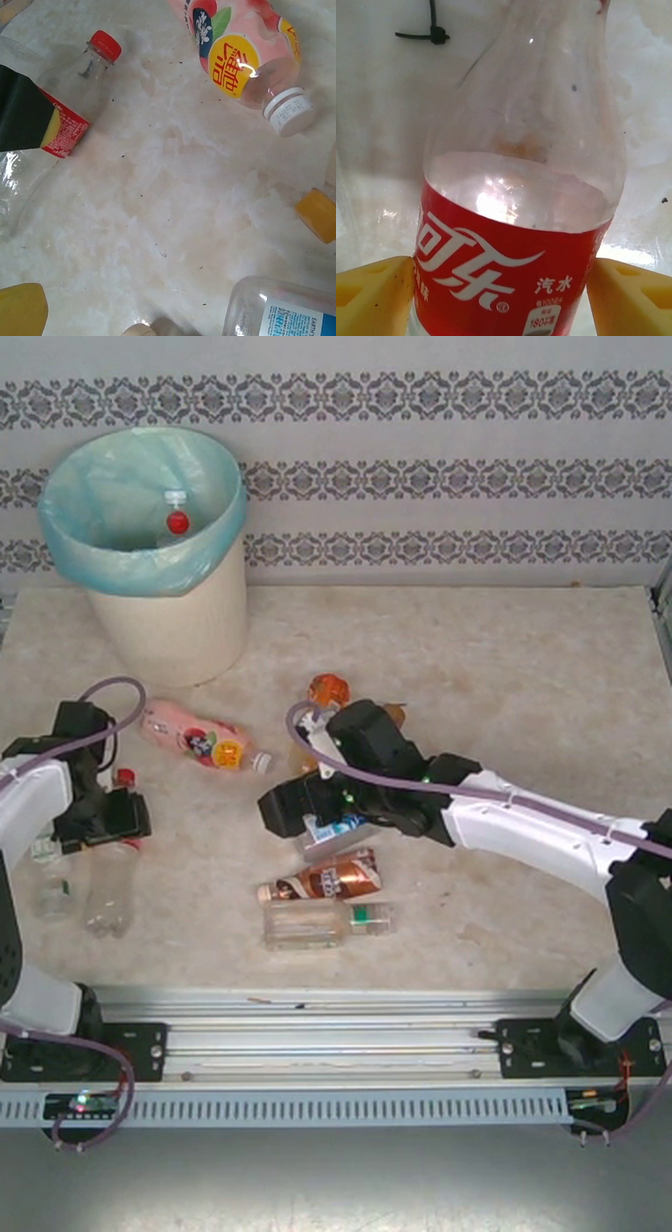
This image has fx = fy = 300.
Q: The gripper tips — how far from the blue-labelled bottle at (290, 331)?
A: 3.2 in.
